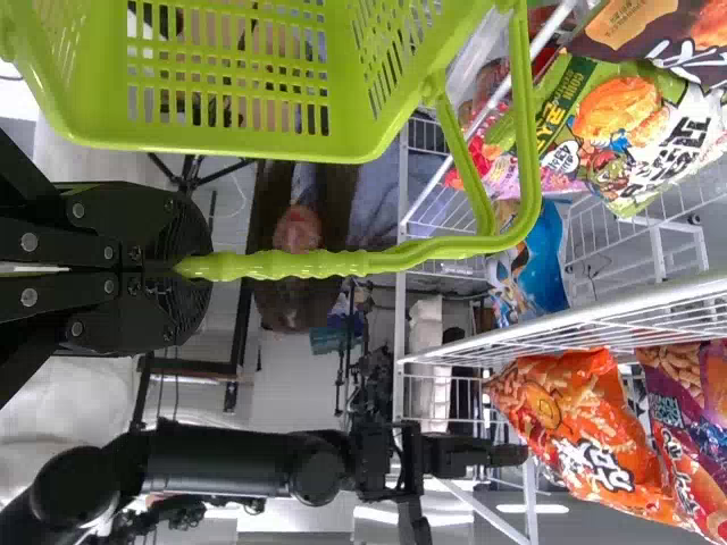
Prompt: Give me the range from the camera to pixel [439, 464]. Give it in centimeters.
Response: About 61.8 cm

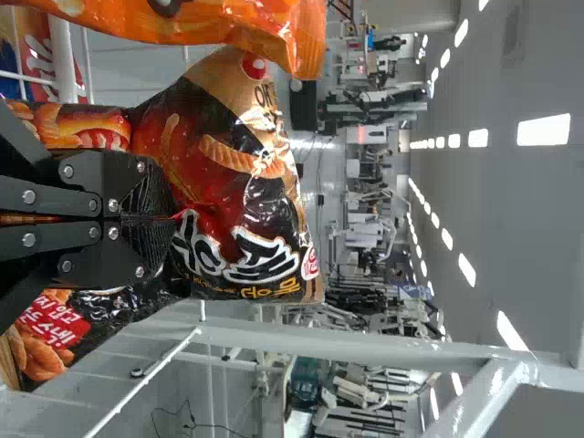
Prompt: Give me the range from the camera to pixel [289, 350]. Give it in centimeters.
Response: About 25.1 cm

